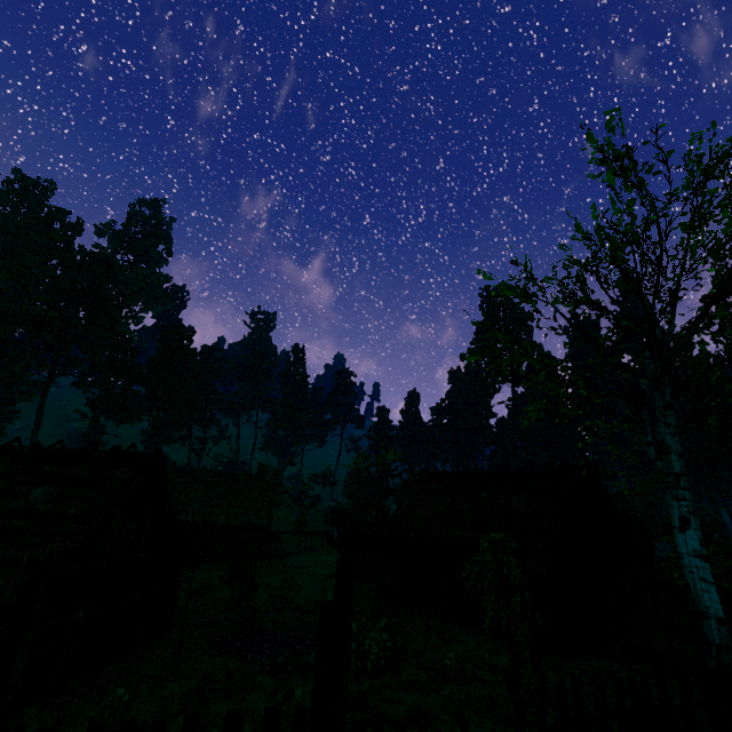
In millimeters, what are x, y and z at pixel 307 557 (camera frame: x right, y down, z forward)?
(-5774, 18778, 35875)

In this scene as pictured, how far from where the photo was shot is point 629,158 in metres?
10.3

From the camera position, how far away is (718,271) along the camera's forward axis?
11266 millimetres

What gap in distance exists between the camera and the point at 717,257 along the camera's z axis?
1041 cm

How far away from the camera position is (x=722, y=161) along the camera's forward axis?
10.3 meters

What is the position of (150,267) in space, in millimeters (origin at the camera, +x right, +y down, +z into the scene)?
(-46610, -21388, 79125)

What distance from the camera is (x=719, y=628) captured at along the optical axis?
937 cm

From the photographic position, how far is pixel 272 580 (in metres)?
26.7

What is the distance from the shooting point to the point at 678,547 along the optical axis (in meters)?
10.5

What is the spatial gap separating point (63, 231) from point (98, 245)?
5.77 metres

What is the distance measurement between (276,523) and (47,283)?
55.3m

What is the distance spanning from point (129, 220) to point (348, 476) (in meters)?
69.6

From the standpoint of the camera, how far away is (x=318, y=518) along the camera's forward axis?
2552 inches

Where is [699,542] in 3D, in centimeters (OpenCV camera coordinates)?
(930, 493, 1021)

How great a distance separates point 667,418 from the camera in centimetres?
1148

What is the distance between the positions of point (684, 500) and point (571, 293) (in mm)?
7988

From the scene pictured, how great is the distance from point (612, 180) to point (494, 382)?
7132 cm
